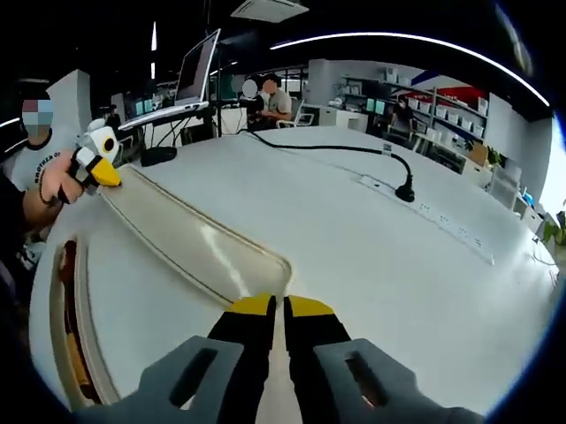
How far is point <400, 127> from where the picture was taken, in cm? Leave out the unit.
323.7

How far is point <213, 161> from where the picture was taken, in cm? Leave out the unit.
37.4

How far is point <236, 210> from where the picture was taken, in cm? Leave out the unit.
22.6

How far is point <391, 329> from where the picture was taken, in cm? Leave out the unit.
10.3

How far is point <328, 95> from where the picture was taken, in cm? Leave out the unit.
422.4

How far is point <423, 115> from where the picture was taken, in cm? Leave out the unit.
295.2

